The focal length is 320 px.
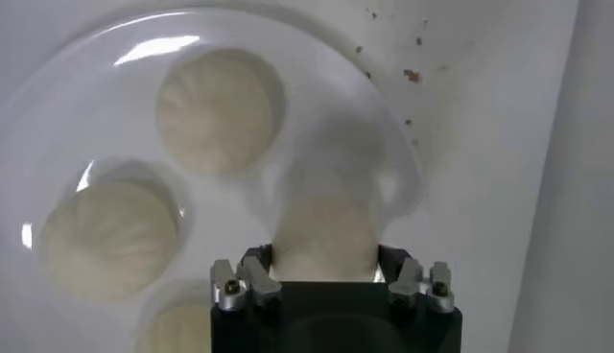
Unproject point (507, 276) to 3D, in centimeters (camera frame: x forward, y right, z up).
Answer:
(30.1, 19.0, -9.5)

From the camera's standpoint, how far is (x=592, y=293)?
0.843 ft

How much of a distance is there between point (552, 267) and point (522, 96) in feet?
0.534

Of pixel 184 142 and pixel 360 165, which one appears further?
pixel 360 165

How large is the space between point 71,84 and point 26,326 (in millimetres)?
171

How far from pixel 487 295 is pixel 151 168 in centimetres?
31.9

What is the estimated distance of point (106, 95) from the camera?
21.3 cm

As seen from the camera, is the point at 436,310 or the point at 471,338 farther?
the point at 471,338

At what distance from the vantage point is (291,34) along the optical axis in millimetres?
222

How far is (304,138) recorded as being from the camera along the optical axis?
24.6 cm

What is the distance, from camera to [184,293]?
0.242 meters

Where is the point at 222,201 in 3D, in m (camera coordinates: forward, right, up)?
(0.242, -0.068, -0.018)

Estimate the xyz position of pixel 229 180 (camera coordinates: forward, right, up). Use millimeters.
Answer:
(241, -62, -2)

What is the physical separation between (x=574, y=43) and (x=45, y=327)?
0.499m

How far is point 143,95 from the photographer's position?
0.721ft

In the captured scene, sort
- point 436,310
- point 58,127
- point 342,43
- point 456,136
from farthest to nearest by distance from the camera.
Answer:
point 456,136 > point 342,43 > point 58,127 > point 436,310

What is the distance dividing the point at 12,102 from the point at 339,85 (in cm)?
21.3

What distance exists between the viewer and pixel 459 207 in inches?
11.27

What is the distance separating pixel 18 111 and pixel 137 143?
0.069 m

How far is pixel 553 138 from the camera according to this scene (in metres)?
0.298

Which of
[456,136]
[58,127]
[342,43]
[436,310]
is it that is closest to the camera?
[436,310]

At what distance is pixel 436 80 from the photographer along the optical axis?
273 millimetres
